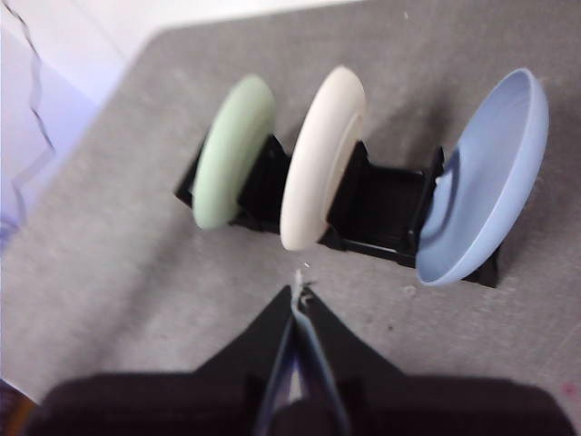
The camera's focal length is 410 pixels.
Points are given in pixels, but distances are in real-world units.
| the spot at [115, 256] → the spot at [63, 399] length | 0.669 metres |
| the spot at [161, 134]/the spot at [244, 257] closer to camera | the spot at [244, 257] |
| dist the spot at [244, 257] to the spot at [90, 335] | 0.266 metres |
| camera depth of the spot at [326, 321] | 0.103 metres |
| the spot at [130, 151] rearward offset from the spot at [63, 399] | 0.739 metres |
| the spot at [90, 335] camera depth | 0.606 metres |
| the spot at [115, 256] z distance from camera | 0.666 metres |
| d(the spot at [161, 134], the spot at [130, 151]) | 0.072 metres |
